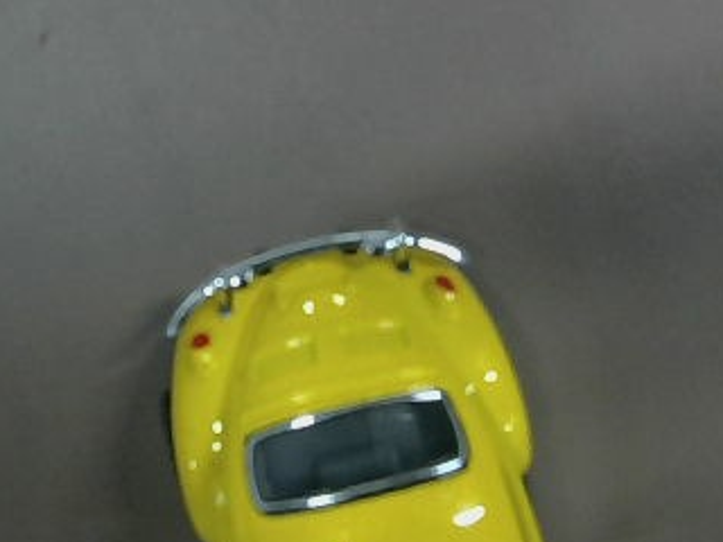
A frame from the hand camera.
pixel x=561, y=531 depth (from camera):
161 millimeters
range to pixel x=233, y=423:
128 millimeters
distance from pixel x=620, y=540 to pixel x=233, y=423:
68 millimeters
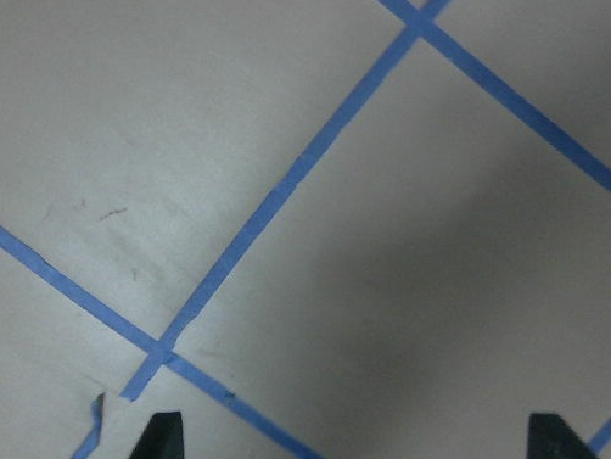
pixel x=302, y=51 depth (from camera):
324 millimeters
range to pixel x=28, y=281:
357 millimeters
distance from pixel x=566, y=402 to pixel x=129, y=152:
310 millimeters
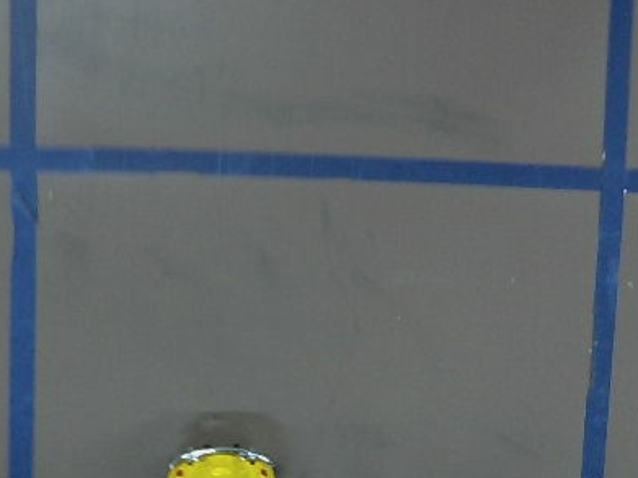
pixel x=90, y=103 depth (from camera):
299 millimeters
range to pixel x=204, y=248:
303 millimeters
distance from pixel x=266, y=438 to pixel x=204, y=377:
36 millimeters
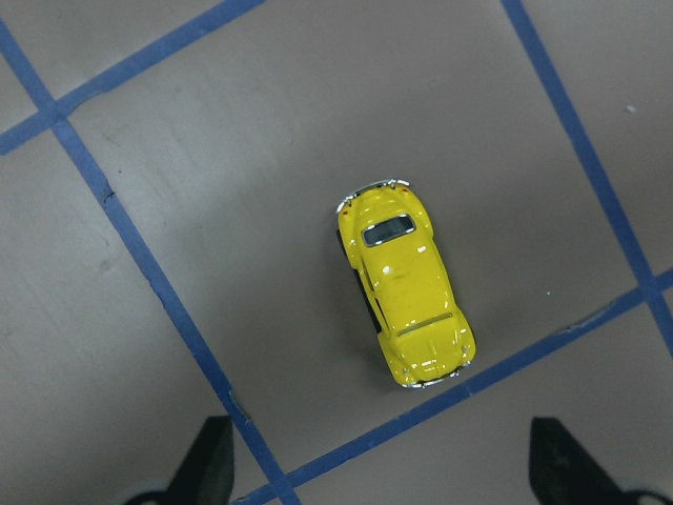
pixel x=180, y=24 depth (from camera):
241 millimeters
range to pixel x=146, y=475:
272 millimeters
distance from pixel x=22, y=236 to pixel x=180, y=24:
136 millimeters
